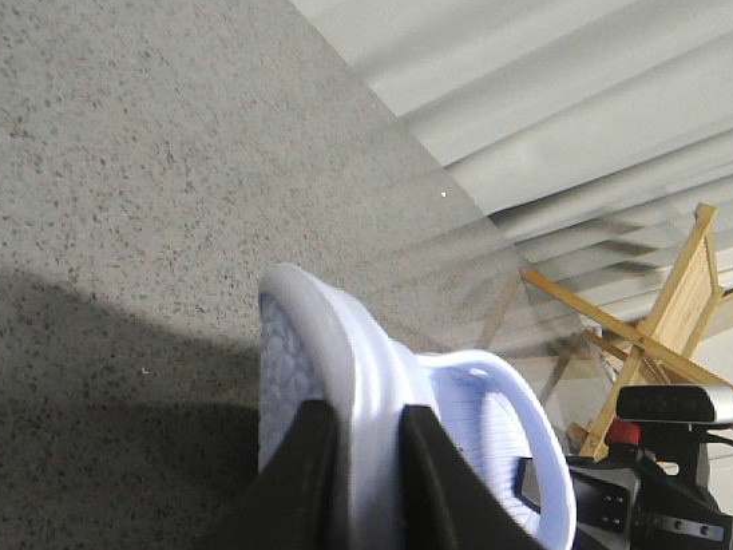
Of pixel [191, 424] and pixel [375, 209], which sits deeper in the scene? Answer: Pixel [375, 209].
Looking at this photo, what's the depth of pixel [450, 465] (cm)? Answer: Roughly 9.2 cm.
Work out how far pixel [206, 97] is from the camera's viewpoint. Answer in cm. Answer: Roughly 35.6 cm.
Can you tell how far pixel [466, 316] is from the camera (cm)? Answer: Roughly 68.0 cm.
